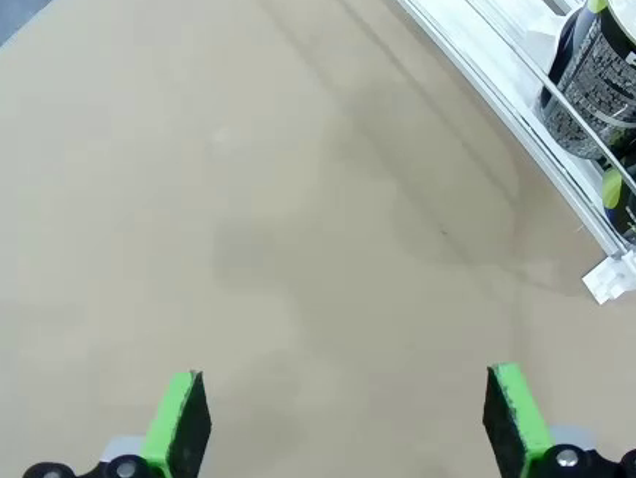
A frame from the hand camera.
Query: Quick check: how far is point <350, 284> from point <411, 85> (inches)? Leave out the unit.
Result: 4.4
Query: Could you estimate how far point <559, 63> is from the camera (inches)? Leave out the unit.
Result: 7.7
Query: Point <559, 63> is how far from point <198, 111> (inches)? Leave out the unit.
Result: 7.7
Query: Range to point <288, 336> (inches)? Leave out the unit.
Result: 10.5
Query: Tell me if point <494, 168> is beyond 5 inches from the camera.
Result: Yes
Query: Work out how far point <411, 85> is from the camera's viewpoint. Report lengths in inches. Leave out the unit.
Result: 10.7
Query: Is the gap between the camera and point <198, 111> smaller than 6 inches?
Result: No
